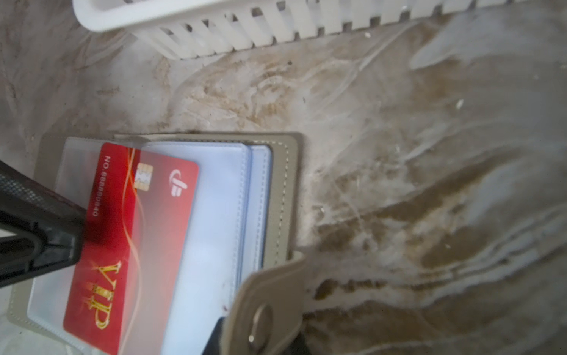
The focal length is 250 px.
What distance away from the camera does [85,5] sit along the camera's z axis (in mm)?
92

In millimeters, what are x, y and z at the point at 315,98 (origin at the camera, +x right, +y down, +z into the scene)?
(12, -30, 106)

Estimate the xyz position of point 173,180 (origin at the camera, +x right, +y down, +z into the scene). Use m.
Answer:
(-0.047, 0.001, 0.105)

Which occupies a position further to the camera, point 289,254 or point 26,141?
point 26,141

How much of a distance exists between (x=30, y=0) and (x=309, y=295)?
0.27m

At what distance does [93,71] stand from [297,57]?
12.6 cm

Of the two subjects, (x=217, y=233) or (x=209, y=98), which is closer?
(x=217, y=233)

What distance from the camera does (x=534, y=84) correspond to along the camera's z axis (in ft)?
0.29

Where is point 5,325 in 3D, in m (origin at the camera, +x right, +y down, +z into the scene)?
(-0.174, 0.086, 0.138)

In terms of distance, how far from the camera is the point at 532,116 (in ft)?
0.29

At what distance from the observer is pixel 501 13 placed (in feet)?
0.31

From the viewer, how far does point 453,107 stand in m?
0.09

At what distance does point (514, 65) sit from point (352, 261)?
0.08m

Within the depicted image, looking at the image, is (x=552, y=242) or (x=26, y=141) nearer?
(x=552, y=242)

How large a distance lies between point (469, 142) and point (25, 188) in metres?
0.17

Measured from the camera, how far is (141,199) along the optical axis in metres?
0.11

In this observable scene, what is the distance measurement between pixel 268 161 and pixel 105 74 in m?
0.12

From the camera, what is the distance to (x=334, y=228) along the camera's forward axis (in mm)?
98

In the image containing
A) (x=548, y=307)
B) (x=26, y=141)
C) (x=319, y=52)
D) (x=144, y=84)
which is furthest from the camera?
(x=26, y=141)

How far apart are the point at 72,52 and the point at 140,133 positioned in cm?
8.4

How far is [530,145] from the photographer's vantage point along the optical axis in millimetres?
87

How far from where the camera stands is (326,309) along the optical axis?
94mm

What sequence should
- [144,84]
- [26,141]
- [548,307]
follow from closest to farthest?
[548,307] → [144,84] → [26,141]
